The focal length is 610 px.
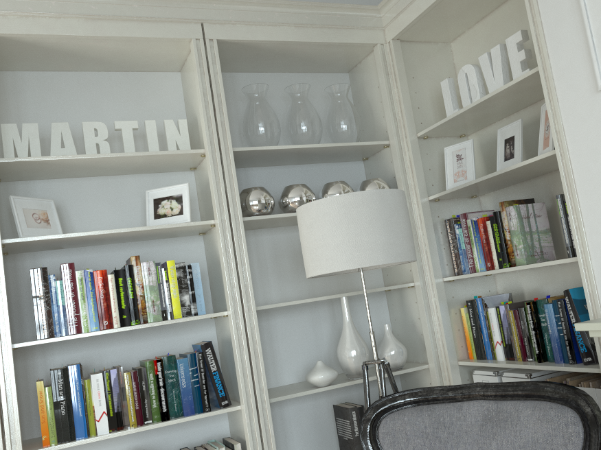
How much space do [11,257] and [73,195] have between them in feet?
1.27

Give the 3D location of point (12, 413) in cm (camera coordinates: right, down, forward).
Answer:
(-107, 70, 223)

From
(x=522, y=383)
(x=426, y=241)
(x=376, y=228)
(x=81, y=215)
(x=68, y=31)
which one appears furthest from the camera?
(x=426, y=241)

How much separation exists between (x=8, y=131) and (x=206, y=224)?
0.91m

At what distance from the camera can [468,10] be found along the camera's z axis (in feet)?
9.63

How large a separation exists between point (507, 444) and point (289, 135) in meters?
1.84

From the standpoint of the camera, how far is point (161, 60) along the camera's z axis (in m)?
2.94

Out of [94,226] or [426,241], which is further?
[426,241]

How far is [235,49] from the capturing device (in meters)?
2.96

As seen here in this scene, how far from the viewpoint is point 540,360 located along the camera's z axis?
252 centimetres

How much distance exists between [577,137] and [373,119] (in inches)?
51.8

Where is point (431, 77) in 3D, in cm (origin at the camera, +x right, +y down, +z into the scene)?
(68, -77, 321)

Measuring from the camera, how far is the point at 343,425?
2.87 metres

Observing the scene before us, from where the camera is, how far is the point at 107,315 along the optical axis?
2498 millimetres

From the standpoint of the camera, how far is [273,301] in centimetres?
309

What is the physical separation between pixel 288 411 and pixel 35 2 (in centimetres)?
217

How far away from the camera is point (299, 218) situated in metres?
2.31

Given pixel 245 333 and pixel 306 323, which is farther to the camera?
pixel 306 323

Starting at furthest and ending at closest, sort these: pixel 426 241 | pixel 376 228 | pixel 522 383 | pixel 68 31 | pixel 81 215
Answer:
pixel 426 241, pixel 81 215, pixel 68 31, pixel 376 228, pixel 522 383

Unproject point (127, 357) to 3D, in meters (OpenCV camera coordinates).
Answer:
(-0.79, 0.61, 2.78)

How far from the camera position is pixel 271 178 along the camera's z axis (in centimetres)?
321

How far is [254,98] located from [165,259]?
913mm

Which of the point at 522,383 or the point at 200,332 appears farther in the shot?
the point at 200,332
